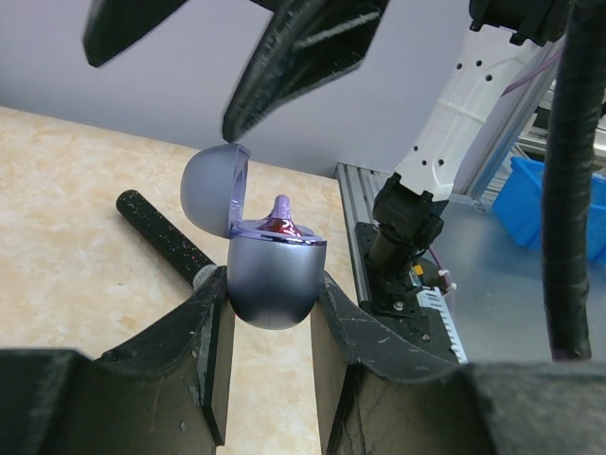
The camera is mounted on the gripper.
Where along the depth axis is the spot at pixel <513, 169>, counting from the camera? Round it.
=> Depth: 82 cm.
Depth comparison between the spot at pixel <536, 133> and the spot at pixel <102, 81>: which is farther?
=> The spot at pixel <536, 133> is further away.
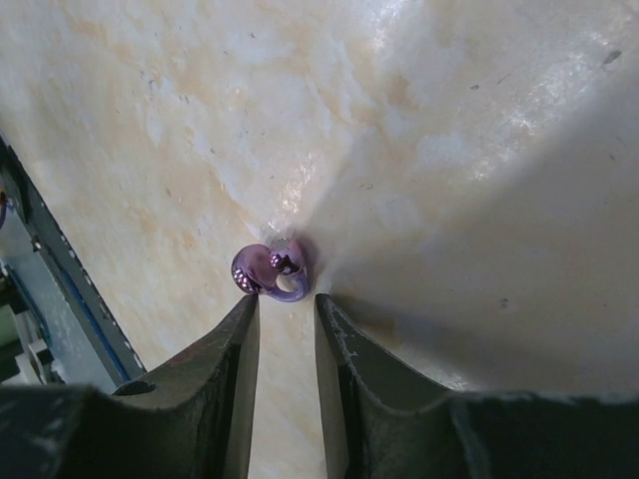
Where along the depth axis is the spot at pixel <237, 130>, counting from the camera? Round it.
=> Depth: 15 cm.
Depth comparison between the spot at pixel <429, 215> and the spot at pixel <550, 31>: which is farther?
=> The spot at pixel <429, 215> is further away.
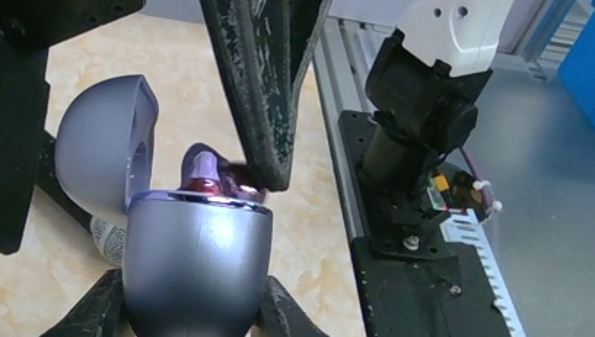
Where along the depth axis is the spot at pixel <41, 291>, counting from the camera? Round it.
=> Depth: 43 cm.
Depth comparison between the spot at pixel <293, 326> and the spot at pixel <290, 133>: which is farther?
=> The spot at pixel <290, 133> is further away.
